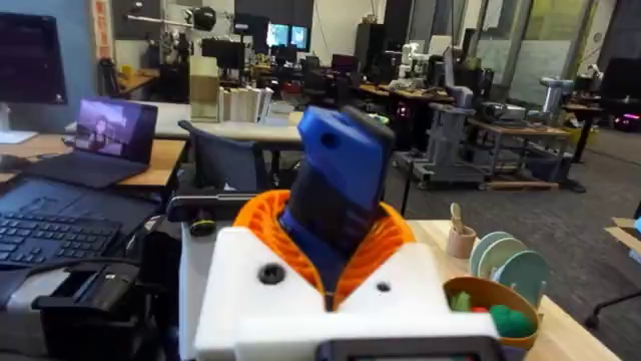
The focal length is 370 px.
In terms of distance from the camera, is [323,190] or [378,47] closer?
[323,190]

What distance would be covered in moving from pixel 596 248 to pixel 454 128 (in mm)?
1640

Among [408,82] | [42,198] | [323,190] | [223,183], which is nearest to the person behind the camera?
[323,190]

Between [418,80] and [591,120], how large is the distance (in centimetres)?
260.9

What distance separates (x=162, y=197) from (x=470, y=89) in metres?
3.823

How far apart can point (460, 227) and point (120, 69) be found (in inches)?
150.08

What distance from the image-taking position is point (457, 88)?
3949 mm

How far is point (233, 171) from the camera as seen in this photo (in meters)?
1.333

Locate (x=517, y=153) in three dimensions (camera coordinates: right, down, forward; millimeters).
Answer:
(2349, -259, 4475)

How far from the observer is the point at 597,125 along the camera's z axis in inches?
226.90

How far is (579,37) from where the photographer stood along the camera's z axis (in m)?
4.765

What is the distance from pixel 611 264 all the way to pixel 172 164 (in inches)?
122.67

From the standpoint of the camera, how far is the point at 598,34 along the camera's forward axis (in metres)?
5.532

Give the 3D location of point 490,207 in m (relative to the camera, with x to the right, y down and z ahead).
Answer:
(1.596, 0.309, 3.539)

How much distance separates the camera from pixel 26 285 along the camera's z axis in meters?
0.313

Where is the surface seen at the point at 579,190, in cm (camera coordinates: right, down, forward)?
(298.0, 17.5, 428.6)

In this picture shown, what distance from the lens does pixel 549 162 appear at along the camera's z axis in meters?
4.235

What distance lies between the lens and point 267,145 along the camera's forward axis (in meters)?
2.014

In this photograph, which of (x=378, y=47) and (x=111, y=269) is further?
(x=378, y=47)

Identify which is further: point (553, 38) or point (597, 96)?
point (597, 96)

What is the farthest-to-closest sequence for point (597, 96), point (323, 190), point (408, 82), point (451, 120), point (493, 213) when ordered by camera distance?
point (597, 96) > point (408, 82) > point (451, 120) > point (493, 213) > point (323, 190)

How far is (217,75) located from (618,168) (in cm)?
617.6

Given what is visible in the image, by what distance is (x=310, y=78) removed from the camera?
4.749 m
